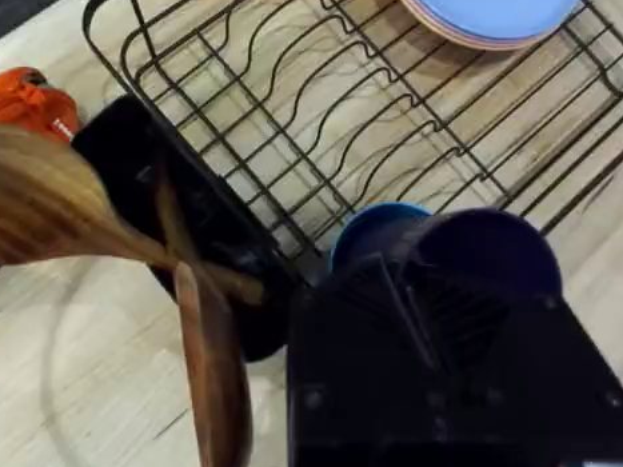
farthest of the rack @ (296, 86) and pixel (108, 207)	The rack @ (296, 86).
depth reading for pixel (399, 250)	19.0 centimetres.
the black utensil holder @ (143, 167) observed depth	31.2 centimetres.
range to pixel (239, 444)	14.1 centimetres.
distance between the black utensil holder @ (143, 167) and the rack @ (296, 86)	15.8 centimetres.
